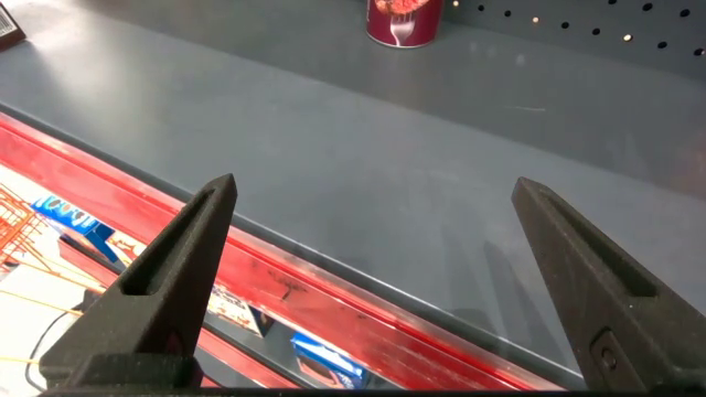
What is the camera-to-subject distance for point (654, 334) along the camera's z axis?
6.6 cm

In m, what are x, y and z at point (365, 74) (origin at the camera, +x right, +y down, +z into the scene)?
(0.015, -0.108, 0.318)

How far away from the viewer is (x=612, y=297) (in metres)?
0.074

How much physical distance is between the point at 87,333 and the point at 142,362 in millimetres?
15

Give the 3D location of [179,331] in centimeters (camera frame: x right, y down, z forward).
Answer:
(-3.7, 2.9, 7.9)

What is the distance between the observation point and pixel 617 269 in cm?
8.2

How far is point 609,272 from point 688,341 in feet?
0.062

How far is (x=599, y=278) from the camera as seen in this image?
79 millimetres

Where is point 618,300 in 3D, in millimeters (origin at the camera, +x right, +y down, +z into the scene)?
(55, 21, 73)

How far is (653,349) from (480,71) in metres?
0.308

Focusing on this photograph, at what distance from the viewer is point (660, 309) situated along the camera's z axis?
0.231 feet

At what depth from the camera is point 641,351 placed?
67 millimetres

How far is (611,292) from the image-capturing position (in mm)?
75

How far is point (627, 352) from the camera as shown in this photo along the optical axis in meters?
0.071

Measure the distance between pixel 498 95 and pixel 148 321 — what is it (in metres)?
0.312

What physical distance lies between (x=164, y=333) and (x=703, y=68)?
0.445 metres

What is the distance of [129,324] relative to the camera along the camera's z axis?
0.067 meters
